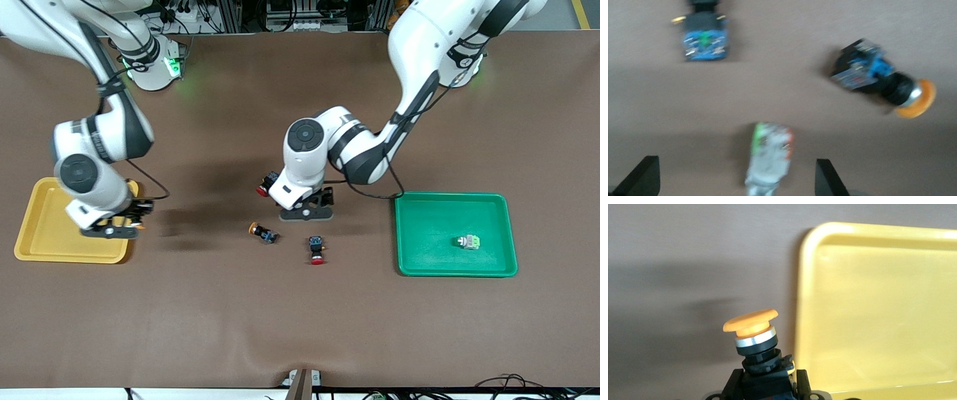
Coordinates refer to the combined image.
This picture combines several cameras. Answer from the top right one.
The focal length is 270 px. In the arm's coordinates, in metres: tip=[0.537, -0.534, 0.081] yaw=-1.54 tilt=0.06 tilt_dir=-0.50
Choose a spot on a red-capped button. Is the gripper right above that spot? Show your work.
Red-capped button: pixel (703, 9)
Spot straight below the gripper: (741, 136)
Gap right in the image ≈ -0.028 m
Gap up in the image ≈ 0.114 m
Image right, in the arm's axes = (cos(yaw), sin(yaw)) = (cos(-1.54), sin(-1.54)) = (0.031, -1.000)
Image up, in the arm's axes = (-sin(yaw), cos(yaw)) = (1.000, 0.031)
Move = gap right * image right + gap up * image up = -0.028 * (0.031, -1.000) + 0.114 * (1.000, 0.031) = (0.113, 0.032) m
New position = tip + move = (0.537, -0.534) + (0.113, 0.032) = (0.650, -0.502) m
Length of the move = sqrt(0.113^2 + 0.032^2) = 0.117 m
Lined up (within 0.02 m)? 0.117 >= 0.02, so no
